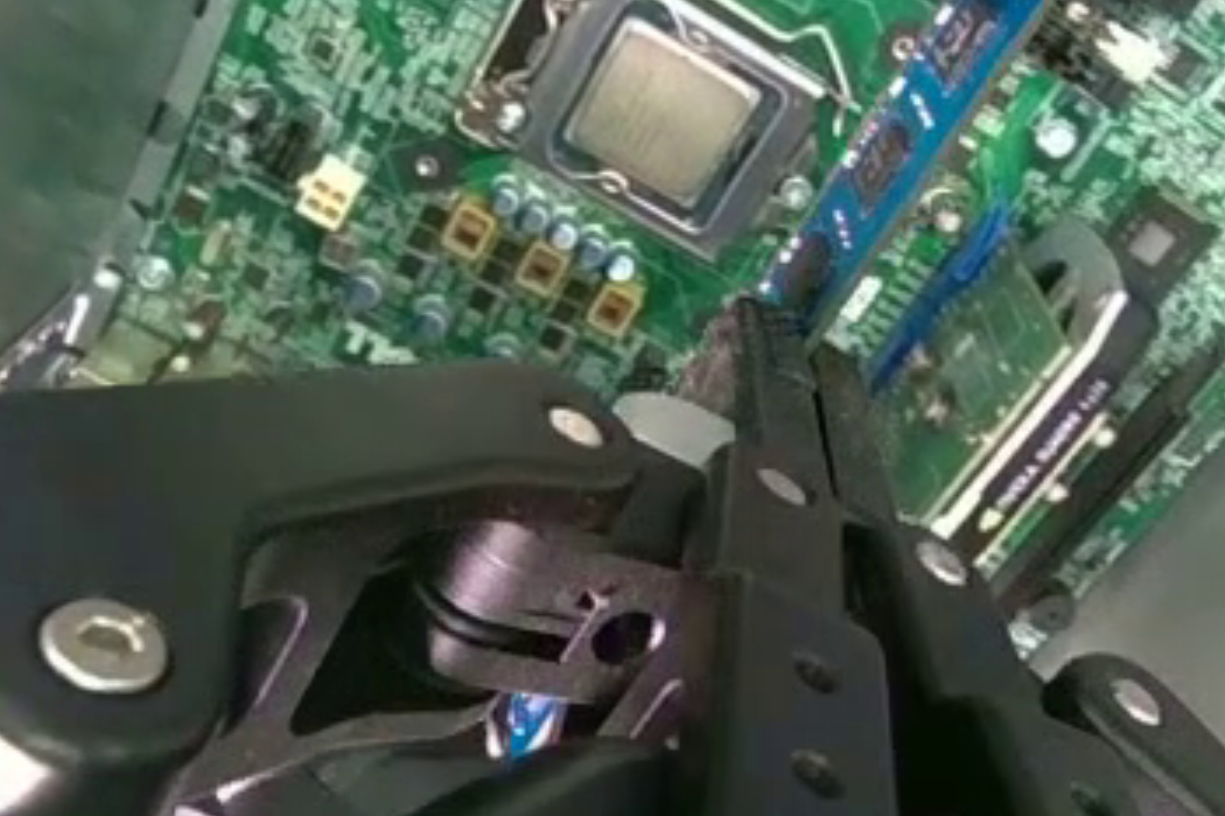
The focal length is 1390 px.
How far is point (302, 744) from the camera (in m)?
0.103
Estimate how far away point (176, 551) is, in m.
0.082
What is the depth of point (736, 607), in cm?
9.9
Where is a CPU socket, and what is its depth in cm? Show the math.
Position in the image: (628, 78)
Endpoints: (510, 15), (798, 168)
Span in pixels = √((798 − 510)² + (168 − 15)²) = 326 px
Actual span ≈ 6.9 cm
Depth = focal length × actual span / span in pixels = 1390 × 6.9 / 326 = 29.4 cm
